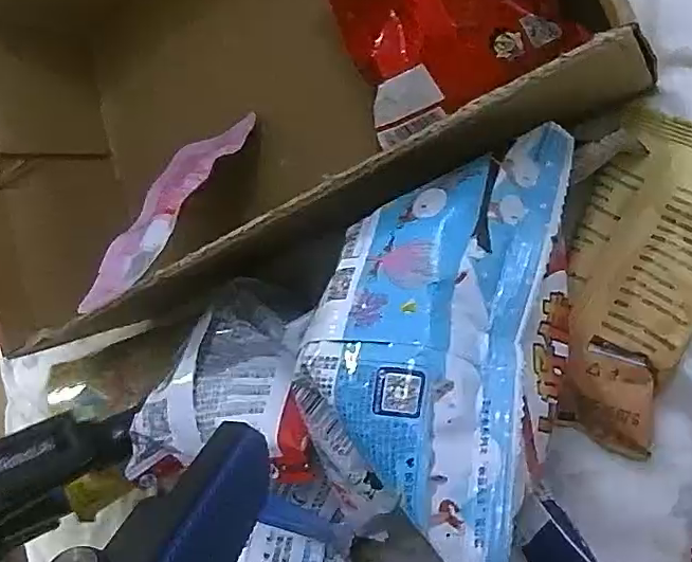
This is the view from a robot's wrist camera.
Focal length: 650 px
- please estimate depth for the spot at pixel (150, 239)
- around 266 mm
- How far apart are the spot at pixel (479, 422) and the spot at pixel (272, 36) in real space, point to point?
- around 218 mm
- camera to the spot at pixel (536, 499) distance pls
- around 186 mm
